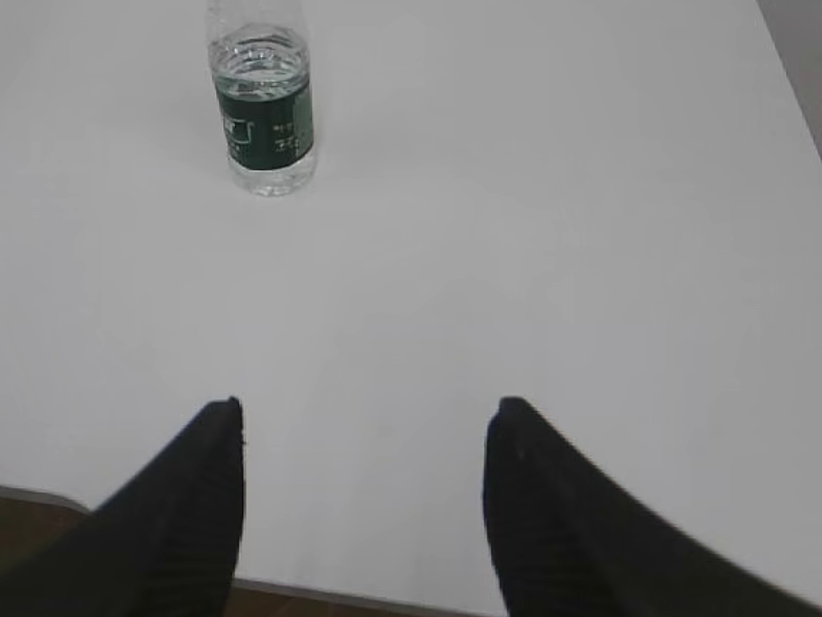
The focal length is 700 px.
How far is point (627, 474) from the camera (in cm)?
36.1
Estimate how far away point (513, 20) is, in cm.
61.4
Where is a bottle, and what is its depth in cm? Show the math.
Pixel: (261, 93)
Edge pixels: (212, 79), (309, 71)
Apparent size = sqrt((309 - 212)**2 + (79 - 71)**2) = 97 px
Actual size ~ 5.7 cm
Distance from the camera = focal length * actual size / apparent size = 700 * 5.7 / 97 = 41.1 cm
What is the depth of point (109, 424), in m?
0.36
